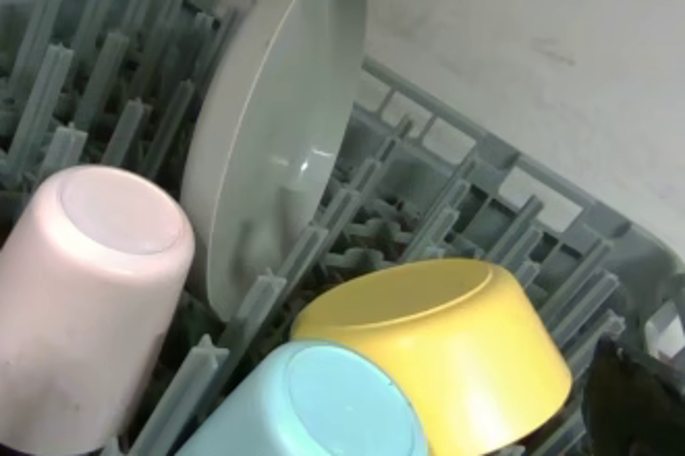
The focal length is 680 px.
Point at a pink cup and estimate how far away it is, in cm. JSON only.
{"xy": [75, 303], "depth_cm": 21.3}
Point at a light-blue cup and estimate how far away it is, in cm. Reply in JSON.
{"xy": [310, 444], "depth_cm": 18.4}
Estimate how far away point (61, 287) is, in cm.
21.2
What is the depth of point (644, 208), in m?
0.566
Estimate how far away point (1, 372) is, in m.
0.225
